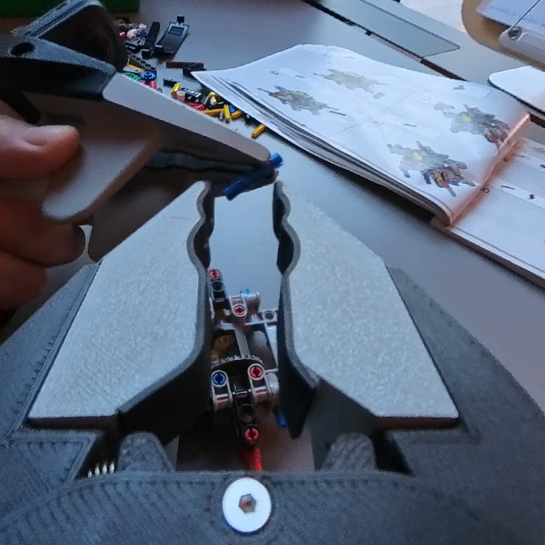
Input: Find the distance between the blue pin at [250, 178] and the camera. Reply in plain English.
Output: I'd say 145 millimetres.
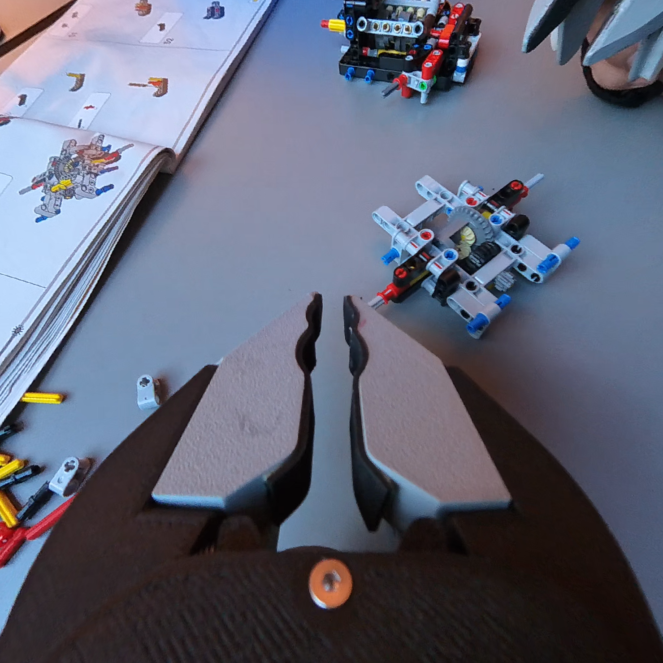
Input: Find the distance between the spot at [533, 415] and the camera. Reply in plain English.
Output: I'd say 161 millimetres.
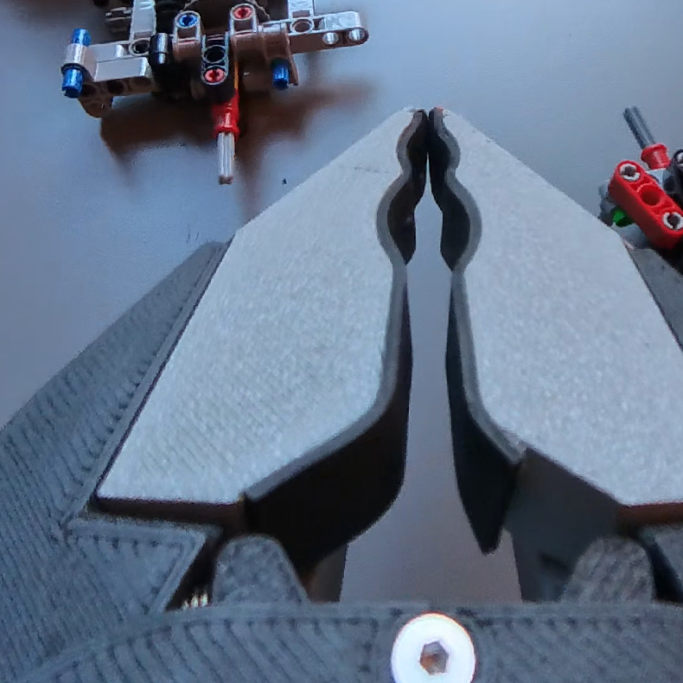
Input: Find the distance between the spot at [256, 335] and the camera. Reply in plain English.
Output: I'd say 86 millimetres.
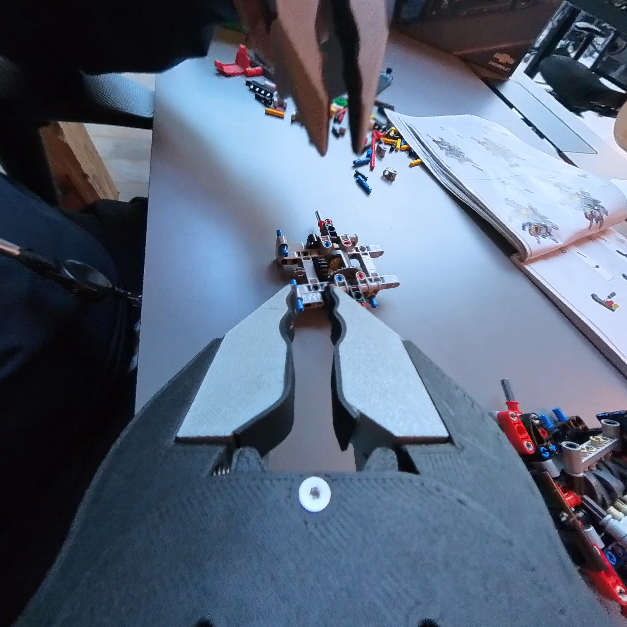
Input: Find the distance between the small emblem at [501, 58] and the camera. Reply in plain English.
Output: I'd say 550 millimetres.
